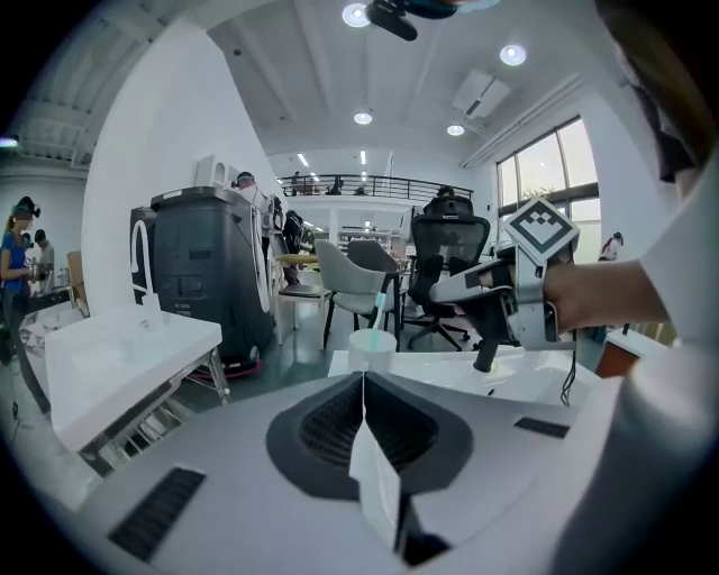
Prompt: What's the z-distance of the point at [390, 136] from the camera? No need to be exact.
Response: 464 cm

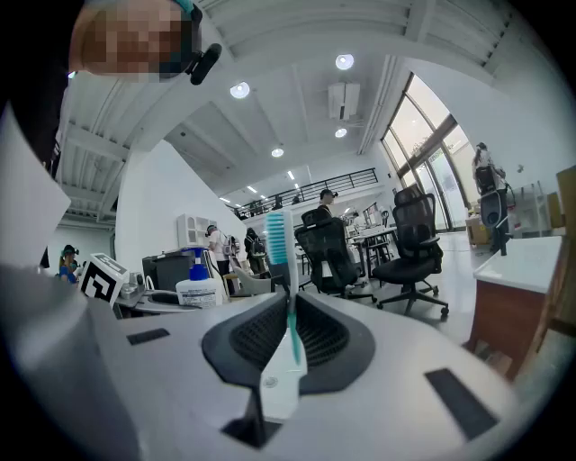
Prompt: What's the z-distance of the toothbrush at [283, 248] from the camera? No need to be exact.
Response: 9 cm

